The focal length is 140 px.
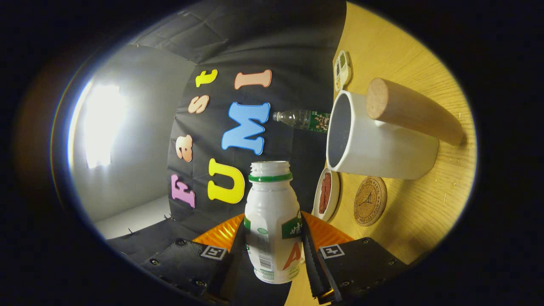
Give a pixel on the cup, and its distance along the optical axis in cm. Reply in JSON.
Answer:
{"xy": [374, 146], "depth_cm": 7.0}

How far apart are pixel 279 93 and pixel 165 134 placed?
4.147ft

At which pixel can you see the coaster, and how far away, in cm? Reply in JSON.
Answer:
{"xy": [370, 200], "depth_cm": 16.5}

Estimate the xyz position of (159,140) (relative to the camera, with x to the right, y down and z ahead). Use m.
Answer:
(-1.265, -0.217, 1.110)

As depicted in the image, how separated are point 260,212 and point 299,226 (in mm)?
38

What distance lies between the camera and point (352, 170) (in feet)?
0.277

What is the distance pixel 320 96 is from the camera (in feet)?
2.291

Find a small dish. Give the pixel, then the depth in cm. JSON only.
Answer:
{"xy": [326, 193], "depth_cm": 36.1}

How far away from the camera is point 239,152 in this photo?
837mm

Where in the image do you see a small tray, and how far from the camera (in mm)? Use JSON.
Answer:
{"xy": [342, 70], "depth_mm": 331}

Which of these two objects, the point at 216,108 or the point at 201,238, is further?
the point at 216,108

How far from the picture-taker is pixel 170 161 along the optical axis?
1030mm

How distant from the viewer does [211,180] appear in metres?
0.898

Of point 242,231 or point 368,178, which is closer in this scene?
point 242,231

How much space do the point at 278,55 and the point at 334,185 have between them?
98.9cm

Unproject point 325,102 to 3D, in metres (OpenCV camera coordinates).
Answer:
(0.280, -0.360, 0.695)

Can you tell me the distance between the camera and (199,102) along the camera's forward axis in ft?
3.007

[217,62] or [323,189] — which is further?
[217,62]

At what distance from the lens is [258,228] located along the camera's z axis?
0.097 m

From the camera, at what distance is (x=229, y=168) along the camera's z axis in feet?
2.812

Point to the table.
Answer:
(425, 221)

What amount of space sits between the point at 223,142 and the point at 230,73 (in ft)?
2.006

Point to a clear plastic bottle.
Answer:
(303,120)
